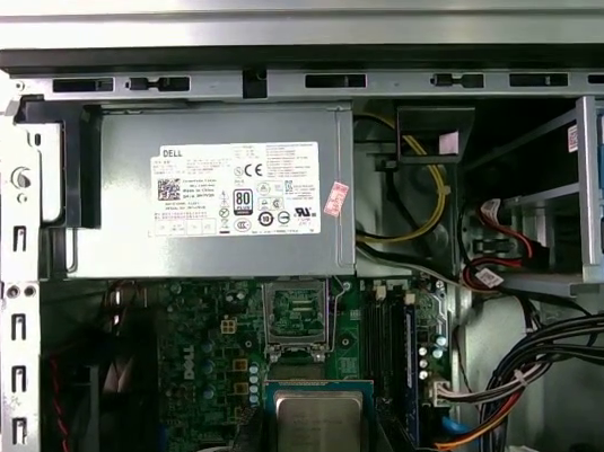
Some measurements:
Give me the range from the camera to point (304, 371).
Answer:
337 mm
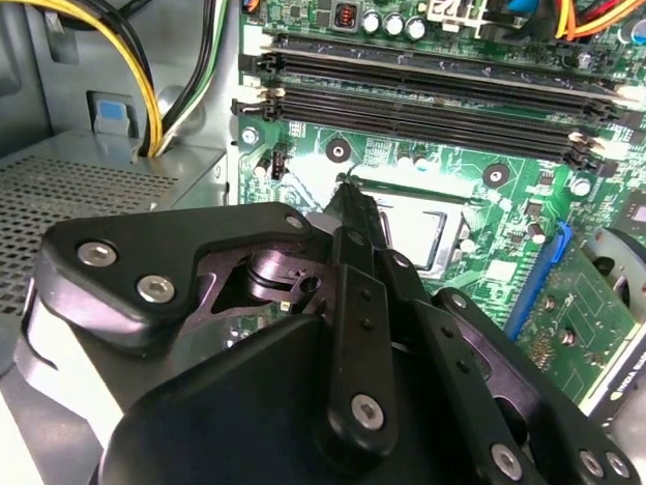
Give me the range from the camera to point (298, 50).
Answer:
152 mm
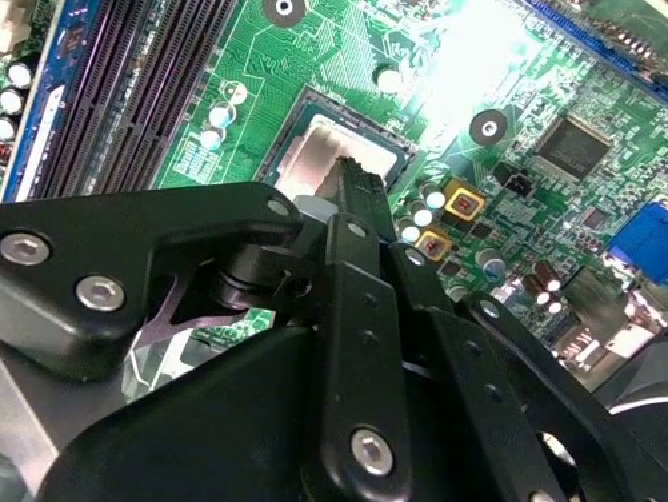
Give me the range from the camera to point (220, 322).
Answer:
110 mm
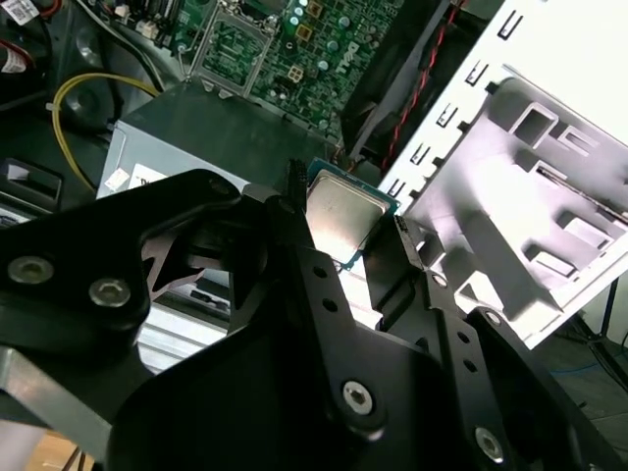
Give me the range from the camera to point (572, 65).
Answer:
327 mm
